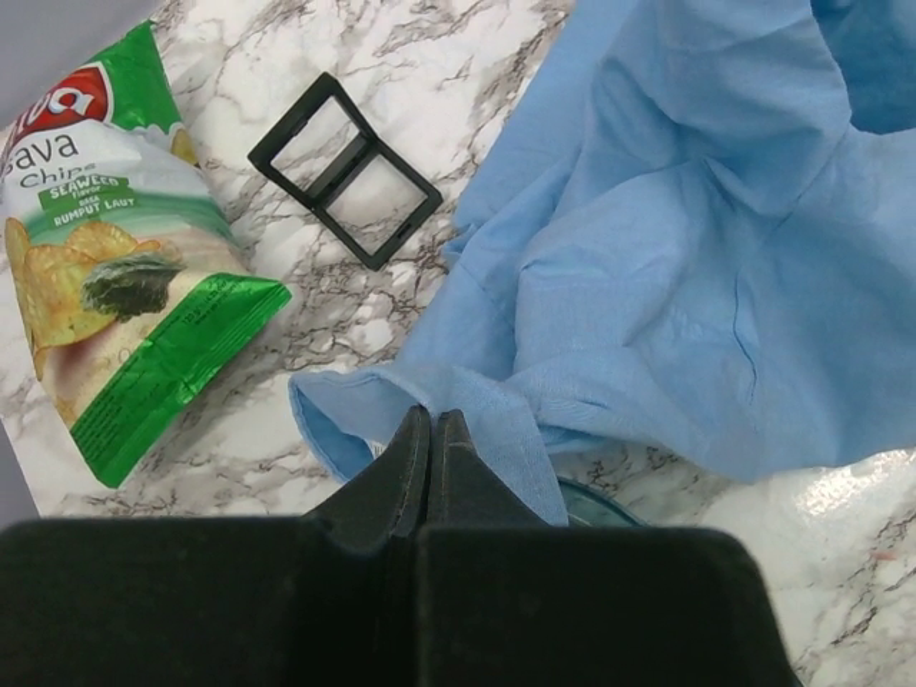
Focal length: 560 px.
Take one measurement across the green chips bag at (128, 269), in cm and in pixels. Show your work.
Physical size: about 20.5 cm
Endpoints: (40, 100), (194, 394)
Size in pixels = sqrt((194 - 40)^2 + (394 - 100)^2) = 332 px
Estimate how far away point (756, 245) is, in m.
0.263
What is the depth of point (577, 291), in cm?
21.3
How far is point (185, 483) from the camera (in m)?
0.392
